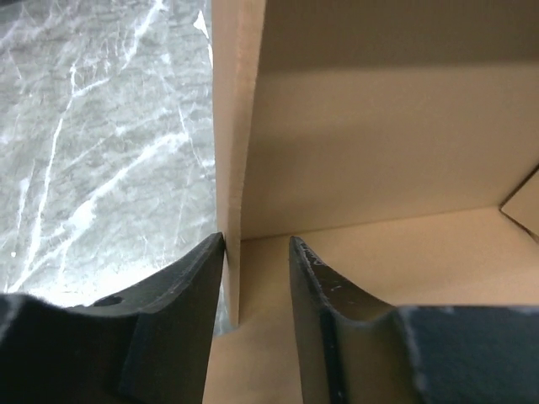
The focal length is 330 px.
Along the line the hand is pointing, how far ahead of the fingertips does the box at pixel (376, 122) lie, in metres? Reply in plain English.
Only counting the approach direction, the box at pixel (376, 122) is forward of the fingertip plane by 0.060 m.
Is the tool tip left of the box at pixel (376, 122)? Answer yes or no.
yes
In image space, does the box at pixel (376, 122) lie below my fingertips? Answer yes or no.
No.
